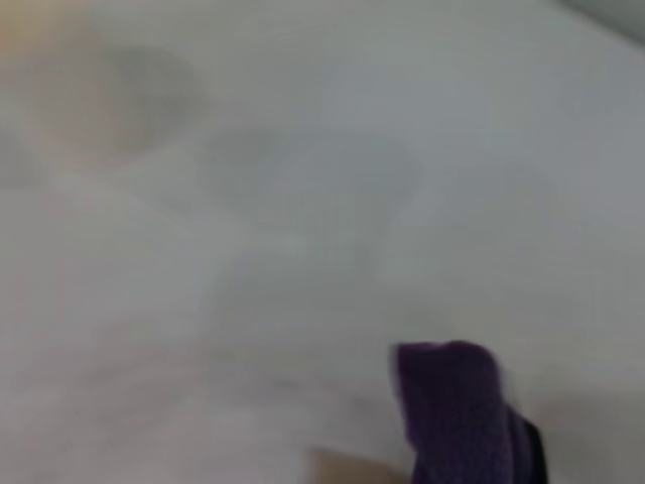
In camera coordinates, point 368,294 has a depth of 27.0 centimeters.
Looking through the camera, point 321,150 is about 30.3 centimeters away.
distance from point 377,277 to point 368,294 is roughly 0.9 centimeters
